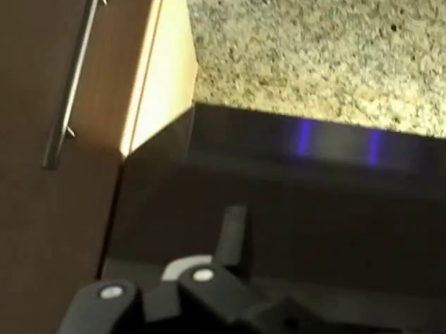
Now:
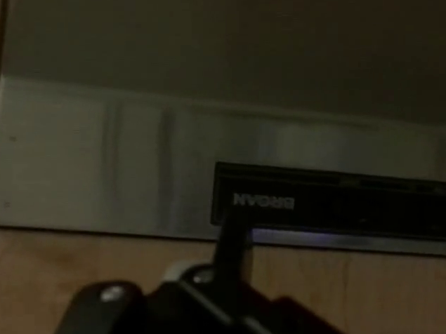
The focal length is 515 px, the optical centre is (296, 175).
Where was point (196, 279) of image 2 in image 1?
on the gripper
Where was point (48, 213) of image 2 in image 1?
out of view
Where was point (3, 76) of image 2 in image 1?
[109, 264]
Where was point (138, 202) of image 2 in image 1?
out of view
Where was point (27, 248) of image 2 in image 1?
out of view
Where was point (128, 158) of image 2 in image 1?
hidden
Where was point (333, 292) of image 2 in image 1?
out of view
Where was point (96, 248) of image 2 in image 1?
out of view
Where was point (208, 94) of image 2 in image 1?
hidden
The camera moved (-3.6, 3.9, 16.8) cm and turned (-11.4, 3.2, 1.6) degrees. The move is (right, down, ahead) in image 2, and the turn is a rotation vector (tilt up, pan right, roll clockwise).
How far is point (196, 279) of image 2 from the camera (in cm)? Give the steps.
In image 1: it moves with the camera, so can't triangulate
Depth by eye: about 11.2 cm
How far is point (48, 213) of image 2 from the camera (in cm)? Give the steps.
In image 1: out of view, so can't triangulate
Depth by eye: about 23.2 cm
